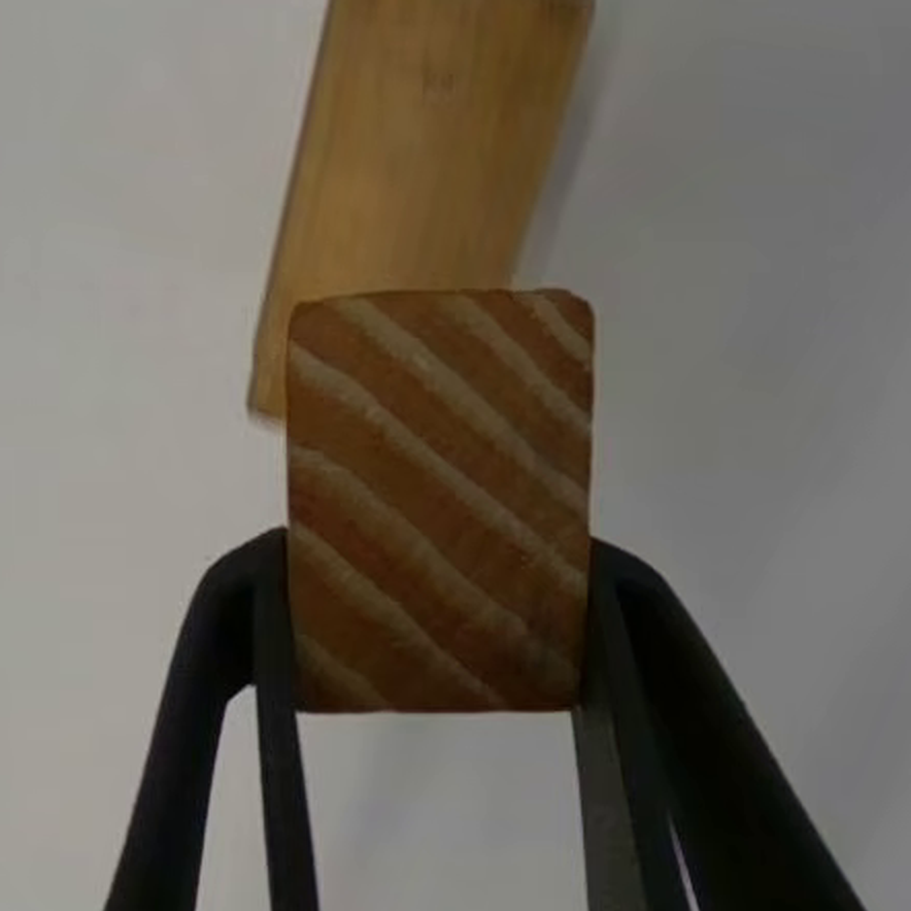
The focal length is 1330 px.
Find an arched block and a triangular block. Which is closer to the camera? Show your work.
Arched block: at (427, 147), depth: about 15.6 cm
Triangular block: at (440, 497), depth: about 10.9 cm
Compare the depths: 10.9 < 15.6
Closer: triangular block
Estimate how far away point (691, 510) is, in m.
0.223
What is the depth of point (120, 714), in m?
0.264
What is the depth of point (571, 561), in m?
0.110
